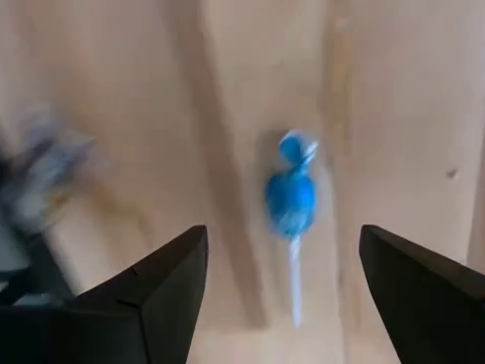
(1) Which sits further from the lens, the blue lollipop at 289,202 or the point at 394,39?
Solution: The blue lollipop at 289,202
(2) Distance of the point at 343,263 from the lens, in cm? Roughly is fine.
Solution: 15cm
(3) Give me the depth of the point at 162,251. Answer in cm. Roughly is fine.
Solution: 8cm
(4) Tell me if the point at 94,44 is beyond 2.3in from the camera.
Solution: Yep
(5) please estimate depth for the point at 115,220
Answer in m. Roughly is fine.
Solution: 0.16m
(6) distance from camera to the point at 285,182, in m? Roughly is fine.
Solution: 0.12m
